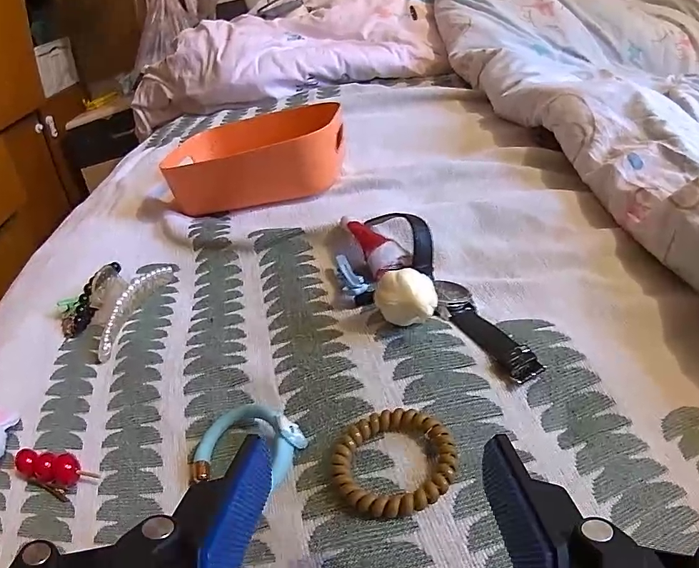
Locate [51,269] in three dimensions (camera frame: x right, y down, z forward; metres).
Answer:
(-0.337, -0.025, 0.418)

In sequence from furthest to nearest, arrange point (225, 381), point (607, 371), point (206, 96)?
1. point (206, 96)
2. point (225, 381)
3. point (607, 371)

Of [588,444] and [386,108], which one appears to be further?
[386,108]

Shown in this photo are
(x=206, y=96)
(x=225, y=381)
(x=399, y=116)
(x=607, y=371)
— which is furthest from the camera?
(x=206, y=96)

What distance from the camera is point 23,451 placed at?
0.213 m

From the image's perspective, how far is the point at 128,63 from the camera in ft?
4.863

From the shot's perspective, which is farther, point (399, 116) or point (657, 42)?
point (657, 42)

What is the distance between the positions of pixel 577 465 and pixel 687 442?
7.6 centimetres

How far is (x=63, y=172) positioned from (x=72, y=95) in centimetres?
35.2

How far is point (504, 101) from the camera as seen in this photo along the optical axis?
1.976 ft

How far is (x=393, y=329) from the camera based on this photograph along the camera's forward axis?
26.2 cm

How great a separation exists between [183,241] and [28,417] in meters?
0.226

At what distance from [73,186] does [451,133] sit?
5.054 feet

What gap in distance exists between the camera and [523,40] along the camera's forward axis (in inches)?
31.81

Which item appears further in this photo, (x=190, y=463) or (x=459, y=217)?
(x=459, y=217)

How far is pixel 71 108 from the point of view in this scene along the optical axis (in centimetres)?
144.6

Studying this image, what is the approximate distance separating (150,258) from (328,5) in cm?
86.3

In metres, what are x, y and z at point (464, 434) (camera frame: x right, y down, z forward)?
(0.056, 0.072, 0.200)

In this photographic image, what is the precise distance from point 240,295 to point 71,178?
1.569m

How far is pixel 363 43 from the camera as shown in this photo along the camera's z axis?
875mm

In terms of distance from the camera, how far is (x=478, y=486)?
17.4cm

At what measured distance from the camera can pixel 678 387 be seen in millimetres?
213

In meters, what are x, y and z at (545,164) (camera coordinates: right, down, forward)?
(0.218, -0.140, 0.456)
